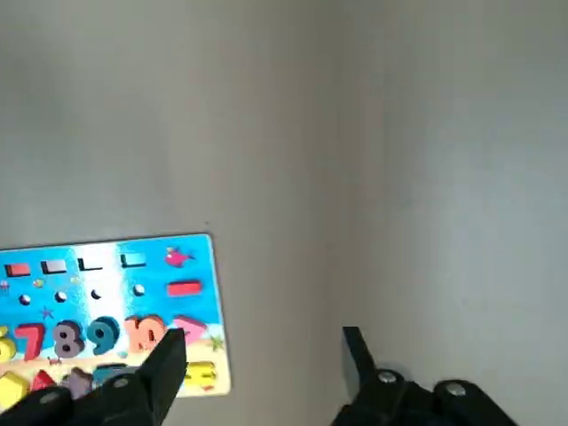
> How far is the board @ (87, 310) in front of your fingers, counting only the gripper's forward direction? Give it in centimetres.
19.4 cm
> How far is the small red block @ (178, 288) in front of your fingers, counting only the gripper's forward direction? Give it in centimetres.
18.7 cm
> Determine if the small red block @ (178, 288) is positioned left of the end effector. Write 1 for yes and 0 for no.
1
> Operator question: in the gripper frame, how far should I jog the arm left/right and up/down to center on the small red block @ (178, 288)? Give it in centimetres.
left: 10.0 cm, down: 4.2 cm
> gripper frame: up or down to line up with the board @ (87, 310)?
down
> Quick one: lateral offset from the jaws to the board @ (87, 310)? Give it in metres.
left: 0.199 m
